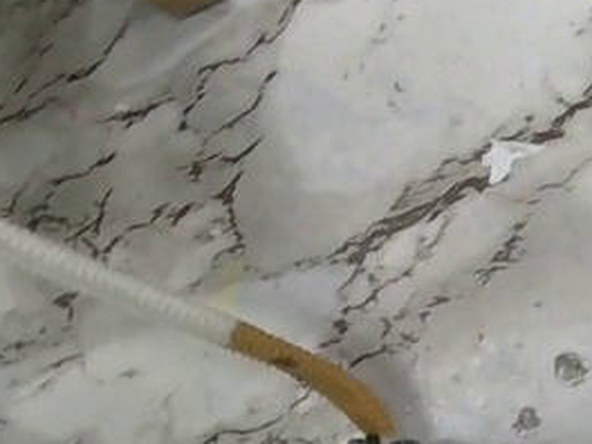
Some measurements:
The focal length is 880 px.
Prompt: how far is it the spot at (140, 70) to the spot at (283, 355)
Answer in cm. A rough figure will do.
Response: 7cm.

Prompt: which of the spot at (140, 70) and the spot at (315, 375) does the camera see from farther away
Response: The spot at (140, 70).

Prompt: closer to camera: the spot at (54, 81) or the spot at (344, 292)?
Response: The spot at (344, 292).

